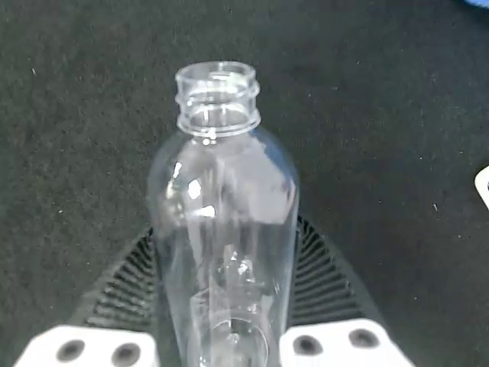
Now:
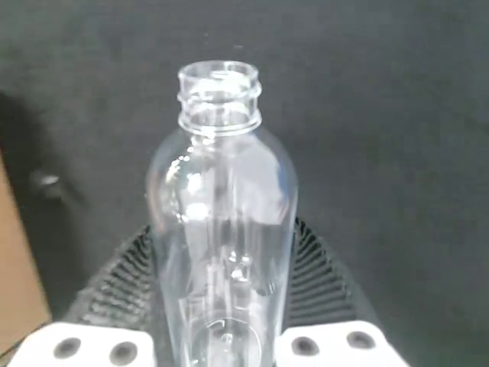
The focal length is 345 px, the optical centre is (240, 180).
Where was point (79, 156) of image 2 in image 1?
out of view
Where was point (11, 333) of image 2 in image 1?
out of view
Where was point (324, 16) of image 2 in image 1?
[116, 12]
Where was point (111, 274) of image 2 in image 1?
on the gripper
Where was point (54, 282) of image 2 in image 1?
out of view
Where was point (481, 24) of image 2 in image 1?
out of view
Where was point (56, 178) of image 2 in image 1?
out of view
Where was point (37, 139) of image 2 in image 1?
out of view
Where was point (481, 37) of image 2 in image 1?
out of view
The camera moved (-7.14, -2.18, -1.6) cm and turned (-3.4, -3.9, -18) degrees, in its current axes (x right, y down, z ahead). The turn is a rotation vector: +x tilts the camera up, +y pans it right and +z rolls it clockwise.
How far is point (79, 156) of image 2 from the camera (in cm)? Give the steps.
Same point in image 1: out of view, so can't triangulate
Estimated depth ≈ 20.6 cm
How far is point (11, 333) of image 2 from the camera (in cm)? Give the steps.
Same point in image 1: out of view, so can't triangulate
Estimated depth ≈ 16.8 cm
